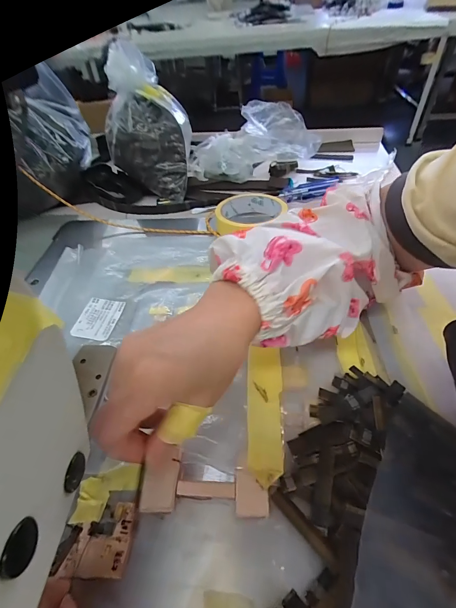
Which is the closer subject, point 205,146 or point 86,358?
point 86,358

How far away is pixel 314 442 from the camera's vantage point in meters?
0.212

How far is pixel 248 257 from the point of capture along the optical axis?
0.704 feet

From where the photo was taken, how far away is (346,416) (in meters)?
0.220

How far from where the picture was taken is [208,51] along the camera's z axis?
7.224ft

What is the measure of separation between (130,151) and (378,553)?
49.6 cm

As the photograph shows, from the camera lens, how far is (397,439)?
20.2 centimetres

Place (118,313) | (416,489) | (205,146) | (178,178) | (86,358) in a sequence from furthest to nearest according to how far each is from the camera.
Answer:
1. (205,146)
2. (178,178)
3. (118,313)
4. (86,358)
5. (416,489)

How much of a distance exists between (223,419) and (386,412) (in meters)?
0.119

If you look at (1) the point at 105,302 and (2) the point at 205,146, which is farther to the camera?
(2) the point at 205,146

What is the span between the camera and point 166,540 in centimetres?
18.8

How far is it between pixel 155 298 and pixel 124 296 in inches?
1.37

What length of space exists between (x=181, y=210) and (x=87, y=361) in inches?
10.67

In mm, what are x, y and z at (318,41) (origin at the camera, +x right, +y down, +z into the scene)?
(591, -1712, 1984)

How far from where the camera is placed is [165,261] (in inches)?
14.33

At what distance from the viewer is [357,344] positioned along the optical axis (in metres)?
0.276

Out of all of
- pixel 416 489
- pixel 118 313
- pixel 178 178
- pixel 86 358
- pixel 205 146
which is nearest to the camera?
pixel 416 489

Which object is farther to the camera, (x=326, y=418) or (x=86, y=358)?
(x=86, y=358)

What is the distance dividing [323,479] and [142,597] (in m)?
0.125

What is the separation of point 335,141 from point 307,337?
0.524 metres

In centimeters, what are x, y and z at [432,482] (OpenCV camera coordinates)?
(12.5, 10.9, 18.6)

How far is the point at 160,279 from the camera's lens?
348 millimetres

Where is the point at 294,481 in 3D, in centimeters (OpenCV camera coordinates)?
(4.4, 11.7, 20.0)
